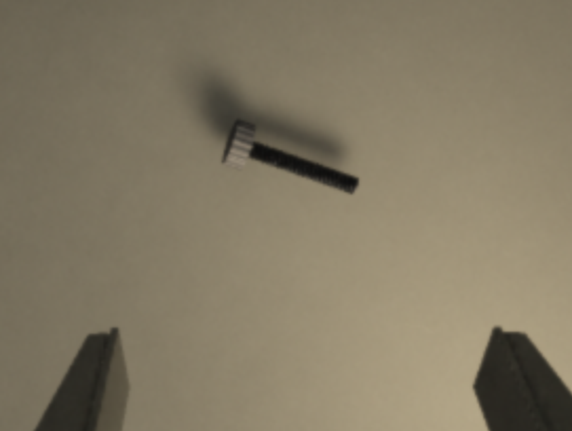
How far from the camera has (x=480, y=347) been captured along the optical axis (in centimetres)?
21.2

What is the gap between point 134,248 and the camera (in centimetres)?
18.2

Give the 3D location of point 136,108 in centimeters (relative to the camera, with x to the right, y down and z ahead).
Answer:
(-3.9, -2.7, 15.9)

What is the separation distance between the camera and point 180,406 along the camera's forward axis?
0.221 metres

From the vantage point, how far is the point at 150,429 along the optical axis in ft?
0.746

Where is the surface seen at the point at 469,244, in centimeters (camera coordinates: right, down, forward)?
(5.4, 0.9, 18.8)

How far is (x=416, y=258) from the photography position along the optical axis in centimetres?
19.0

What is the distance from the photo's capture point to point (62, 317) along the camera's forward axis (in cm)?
19.5

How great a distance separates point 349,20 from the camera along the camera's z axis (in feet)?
0.494

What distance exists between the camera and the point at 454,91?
0.531ft
